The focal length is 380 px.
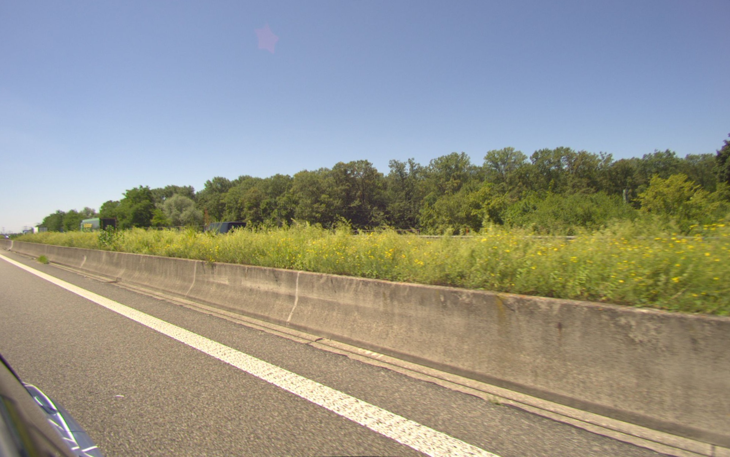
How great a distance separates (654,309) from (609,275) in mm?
552

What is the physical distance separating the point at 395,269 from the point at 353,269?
0.77m

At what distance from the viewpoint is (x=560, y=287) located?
12.0 ft

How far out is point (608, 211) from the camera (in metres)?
23.0

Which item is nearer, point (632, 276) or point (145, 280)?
point (632, 276)

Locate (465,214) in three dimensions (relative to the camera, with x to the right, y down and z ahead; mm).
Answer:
(8697, -986, 31034)

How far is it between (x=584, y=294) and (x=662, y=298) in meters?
0.57

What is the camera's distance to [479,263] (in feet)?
14.6

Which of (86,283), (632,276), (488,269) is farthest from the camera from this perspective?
(86,283)

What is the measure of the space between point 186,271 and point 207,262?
805 millimetres

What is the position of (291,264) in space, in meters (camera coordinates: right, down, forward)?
(-1.16, 0.62, 6.51)

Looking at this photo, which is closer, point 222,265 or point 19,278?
point 222,265

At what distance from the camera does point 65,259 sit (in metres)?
18.0

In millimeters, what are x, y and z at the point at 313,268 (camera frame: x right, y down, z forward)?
(-790, 687, 6469)

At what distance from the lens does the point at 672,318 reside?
2.88 metres

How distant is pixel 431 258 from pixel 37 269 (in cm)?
1898

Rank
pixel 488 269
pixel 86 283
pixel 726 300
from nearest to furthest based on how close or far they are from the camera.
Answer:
pixel 726 300 < pixel 488 269 < pixel 86 283

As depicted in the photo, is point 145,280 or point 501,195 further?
point 501,195

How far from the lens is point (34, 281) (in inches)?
473

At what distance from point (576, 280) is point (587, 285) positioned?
0.15 meters

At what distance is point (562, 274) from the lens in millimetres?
3657

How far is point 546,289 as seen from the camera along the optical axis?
12.2 ft

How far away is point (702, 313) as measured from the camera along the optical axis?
9.12 ft
